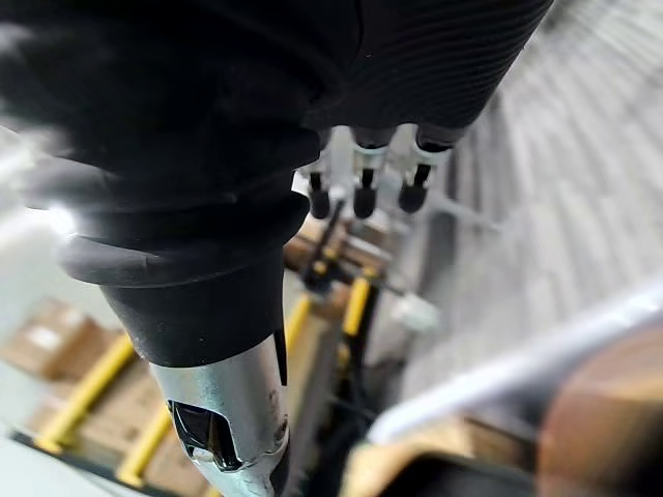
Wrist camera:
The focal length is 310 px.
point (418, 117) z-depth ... 0.086 m.
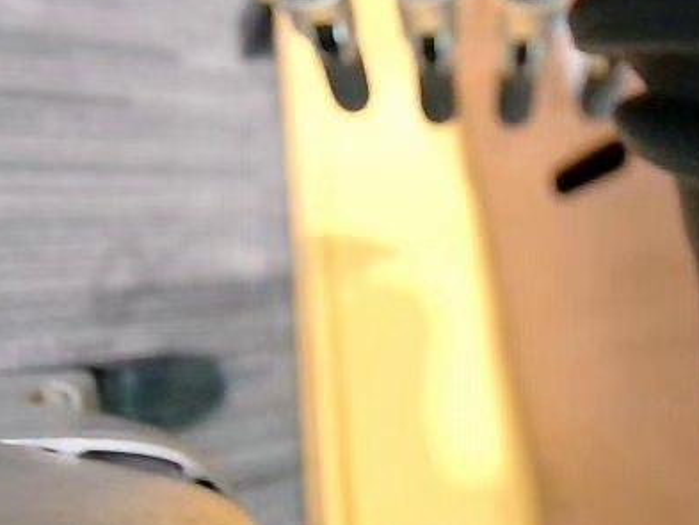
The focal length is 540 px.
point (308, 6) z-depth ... 0.134 m.
